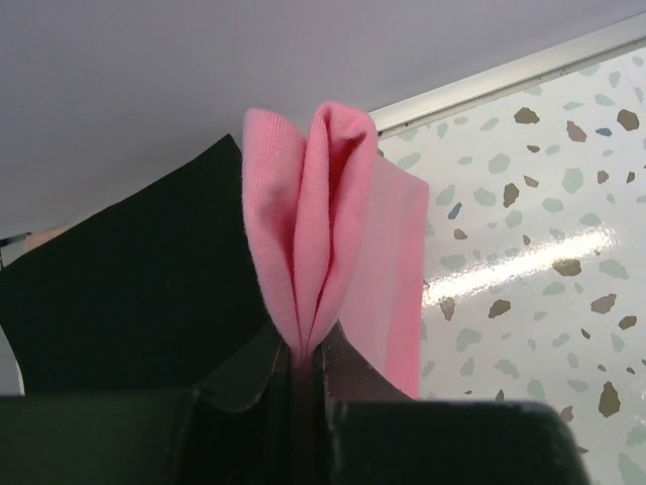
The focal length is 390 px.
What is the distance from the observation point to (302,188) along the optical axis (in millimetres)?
101

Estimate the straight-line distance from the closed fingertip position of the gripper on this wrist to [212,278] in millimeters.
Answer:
186

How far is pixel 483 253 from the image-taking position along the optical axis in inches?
12.45

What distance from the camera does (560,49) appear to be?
337 mm

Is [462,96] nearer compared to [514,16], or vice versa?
[514,16]

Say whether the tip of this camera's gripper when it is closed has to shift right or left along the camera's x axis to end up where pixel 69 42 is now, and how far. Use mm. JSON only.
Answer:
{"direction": "left", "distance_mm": 123}

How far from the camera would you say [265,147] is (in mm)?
100

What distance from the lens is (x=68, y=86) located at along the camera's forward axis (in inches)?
8.72

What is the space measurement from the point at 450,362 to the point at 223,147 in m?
0.250

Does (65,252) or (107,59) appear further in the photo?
(65,252)

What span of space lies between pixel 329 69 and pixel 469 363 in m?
0.246

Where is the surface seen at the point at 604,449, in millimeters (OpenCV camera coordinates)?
(201, 148, 284)

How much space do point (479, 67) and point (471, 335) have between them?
0.227 metres

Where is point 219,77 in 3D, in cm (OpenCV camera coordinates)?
(-7.1, -10.9, 25.3)

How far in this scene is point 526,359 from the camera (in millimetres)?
301

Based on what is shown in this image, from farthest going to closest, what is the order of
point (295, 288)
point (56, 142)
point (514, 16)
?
point (514, 16) → point (56, 142) → point (295, 288)

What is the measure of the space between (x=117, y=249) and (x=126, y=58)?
0.170 meters

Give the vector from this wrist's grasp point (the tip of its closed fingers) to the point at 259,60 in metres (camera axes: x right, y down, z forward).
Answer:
(-0.036, -0.143, 0.102)

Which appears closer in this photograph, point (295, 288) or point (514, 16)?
point (295, 288)

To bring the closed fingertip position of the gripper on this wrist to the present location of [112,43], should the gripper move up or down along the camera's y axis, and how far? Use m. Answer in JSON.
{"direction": "up", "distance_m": 0.130}

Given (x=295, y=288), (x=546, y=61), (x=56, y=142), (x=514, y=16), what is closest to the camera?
(x=295, y=288)

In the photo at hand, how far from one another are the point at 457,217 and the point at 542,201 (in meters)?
0.068

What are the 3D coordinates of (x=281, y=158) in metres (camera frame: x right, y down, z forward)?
(-0.012, -0.022, 0.100)

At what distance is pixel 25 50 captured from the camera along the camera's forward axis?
193 millimetres

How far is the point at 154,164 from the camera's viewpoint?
329 mm

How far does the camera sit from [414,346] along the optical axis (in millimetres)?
307
